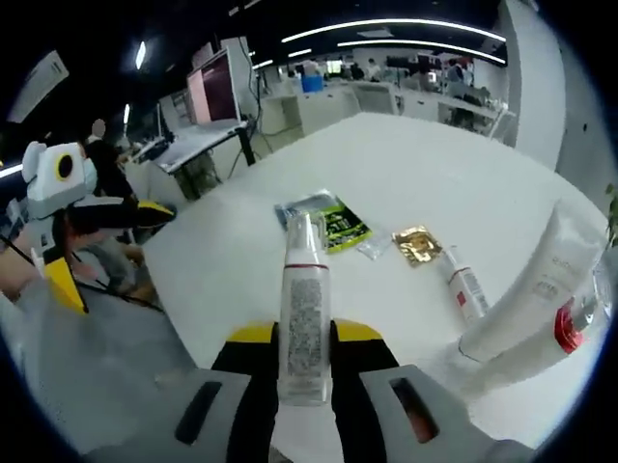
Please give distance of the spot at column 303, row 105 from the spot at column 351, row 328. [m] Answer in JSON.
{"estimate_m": 3.06}
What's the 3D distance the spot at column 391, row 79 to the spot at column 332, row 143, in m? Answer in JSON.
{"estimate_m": 4.94}
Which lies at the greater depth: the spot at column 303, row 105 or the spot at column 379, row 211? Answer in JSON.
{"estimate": "spot at column 303, row 105"}
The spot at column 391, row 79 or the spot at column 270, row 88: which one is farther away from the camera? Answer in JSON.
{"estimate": "spot at column 391, row 79"}
